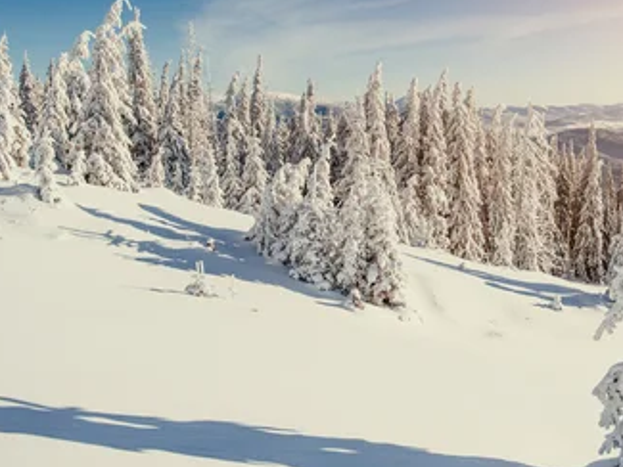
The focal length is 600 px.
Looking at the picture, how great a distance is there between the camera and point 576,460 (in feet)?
42.7

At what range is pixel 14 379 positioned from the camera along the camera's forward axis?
457 inches

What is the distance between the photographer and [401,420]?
42.1ft

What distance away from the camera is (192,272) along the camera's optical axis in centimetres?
2227

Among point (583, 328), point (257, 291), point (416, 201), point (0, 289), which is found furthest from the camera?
point (416, 201)

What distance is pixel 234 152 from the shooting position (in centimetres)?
7266

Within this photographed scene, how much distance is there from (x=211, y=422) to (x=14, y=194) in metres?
17.5

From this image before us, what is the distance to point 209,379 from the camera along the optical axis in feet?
44.2

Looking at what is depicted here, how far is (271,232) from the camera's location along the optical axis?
2804 centimetres

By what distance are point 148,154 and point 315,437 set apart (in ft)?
163

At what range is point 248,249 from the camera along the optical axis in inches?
1119

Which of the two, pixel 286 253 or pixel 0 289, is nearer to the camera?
pixel 0 289

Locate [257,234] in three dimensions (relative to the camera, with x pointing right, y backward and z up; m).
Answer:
(-2.38, -28.69, 0.00)

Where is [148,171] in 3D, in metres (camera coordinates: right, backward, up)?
(-13.72, -53.94, 5.47)

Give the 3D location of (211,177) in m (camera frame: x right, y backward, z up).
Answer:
(-9.40, -59.99, 5.58)

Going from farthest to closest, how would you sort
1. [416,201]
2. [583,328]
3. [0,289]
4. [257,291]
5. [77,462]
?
1. [416,201]
2. [583,328]
3. [257,291]
4. [0,289]
5. [77,462]

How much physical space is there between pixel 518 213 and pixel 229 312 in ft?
141

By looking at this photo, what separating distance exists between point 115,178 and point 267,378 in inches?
896

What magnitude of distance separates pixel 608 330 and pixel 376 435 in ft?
15.6

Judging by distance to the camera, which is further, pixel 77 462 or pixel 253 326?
pixel 253 326

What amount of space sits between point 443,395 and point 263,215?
14.6 metres

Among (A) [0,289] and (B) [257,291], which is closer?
(A) [0,289]

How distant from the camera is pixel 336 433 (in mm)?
11330
